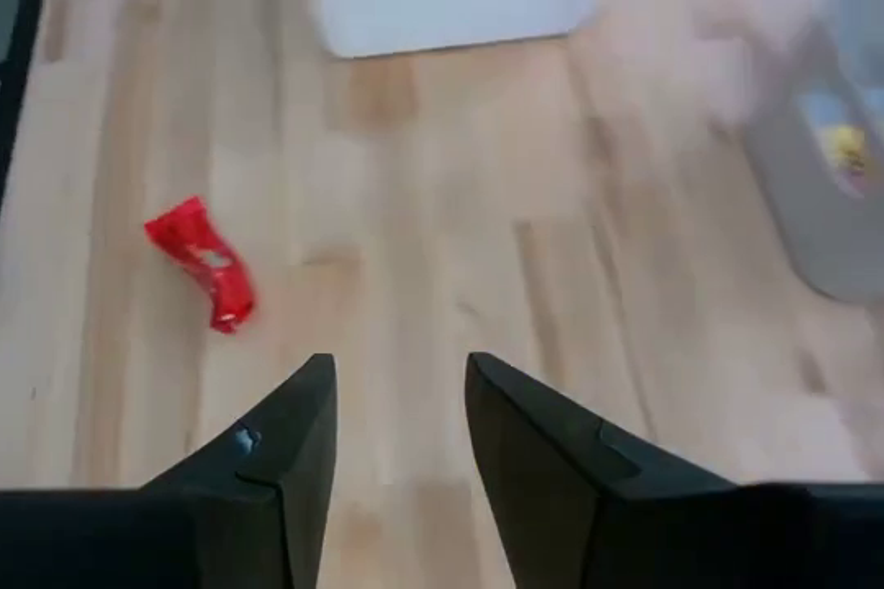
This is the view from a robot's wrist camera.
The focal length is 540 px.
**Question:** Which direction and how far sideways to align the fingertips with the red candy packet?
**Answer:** Estimate: 4.5 inches left.

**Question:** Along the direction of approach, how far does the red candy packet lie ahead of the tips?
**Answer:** 7.7 inches in the pointing direction.

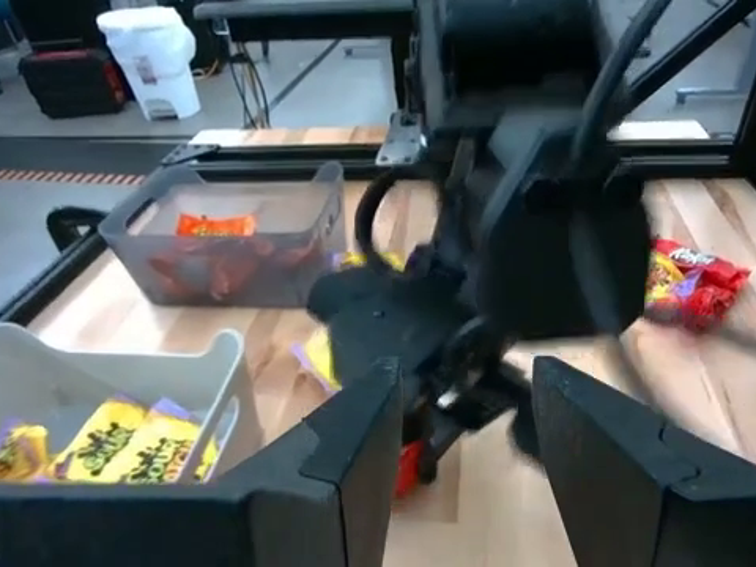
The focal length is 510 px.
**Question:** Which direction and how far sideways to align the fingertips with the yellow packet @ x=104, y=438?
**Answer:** Estimate: 8.4 inches left.

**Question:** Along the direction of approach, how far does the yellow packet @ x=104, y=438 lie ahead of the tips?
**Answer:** 6.8 inches in the pointing direction.

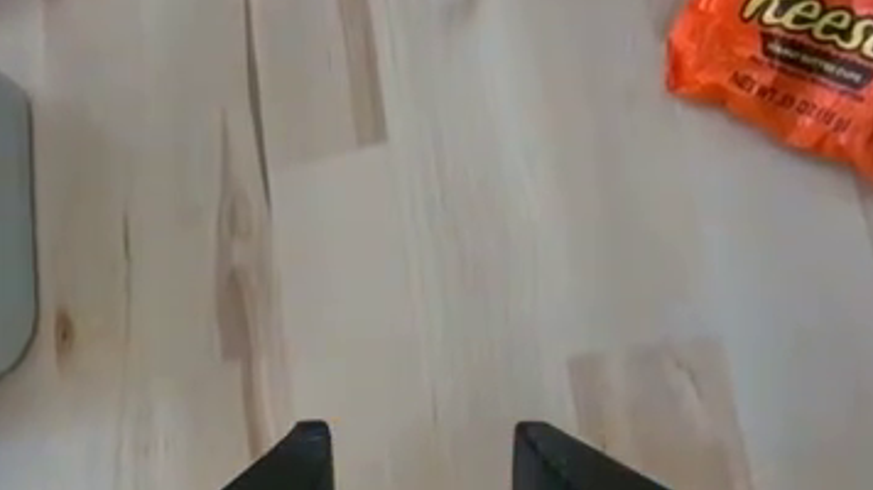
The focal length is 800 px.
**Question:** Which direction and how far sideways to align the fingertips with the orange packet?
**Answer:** Estimate: 4.8 inches right.

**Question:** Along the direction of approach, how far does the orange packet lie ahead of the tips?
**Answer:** 4.9 inches in the pointing direction.

